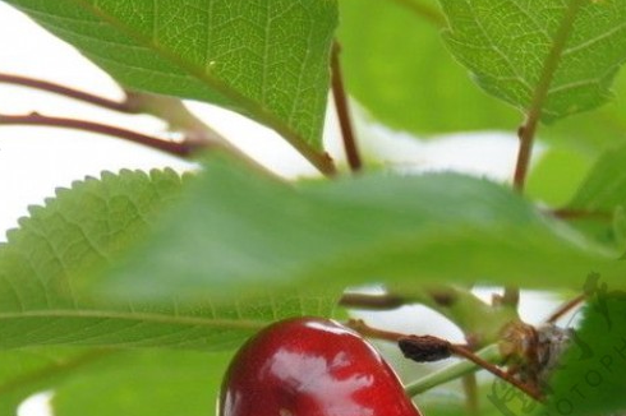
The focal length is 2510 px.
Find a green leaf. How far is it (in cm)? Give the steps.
Location: (345, 236)
Edge pixels: (101, 277), (598, 250)
Size in the image = √((598 − 101)² + (277 − 250)²) = 498 px
Physical size ≈ 4.2 cm
Distance = focal length × physical size / size in the image = 2510 × 4.2 / 498 = 21.2 cm
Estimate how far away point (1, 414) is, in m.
0.361
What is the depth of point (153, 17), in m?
0.313
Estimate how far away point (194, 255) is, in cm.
20.6
